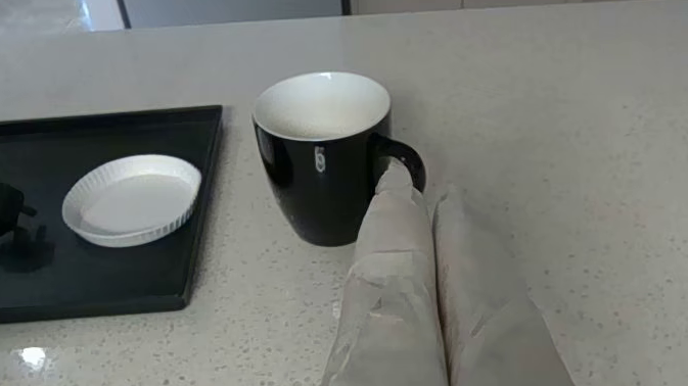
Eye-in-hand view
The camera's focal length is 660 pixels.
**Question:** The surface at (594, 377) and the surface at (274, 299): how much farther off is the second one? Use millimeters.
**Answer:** About 58 millimeters.

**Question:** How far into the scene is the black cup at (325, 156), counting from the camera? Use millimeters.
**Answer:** About 373 millimeters.

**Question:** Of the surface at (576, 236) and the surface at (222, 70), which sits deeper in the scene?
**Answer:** The surface at (222, 70).

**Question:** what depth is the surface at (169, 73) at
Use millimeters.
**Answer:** About 624 millimeters.

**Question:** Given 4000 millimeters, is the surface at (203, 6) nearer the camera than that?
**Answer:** Yes.

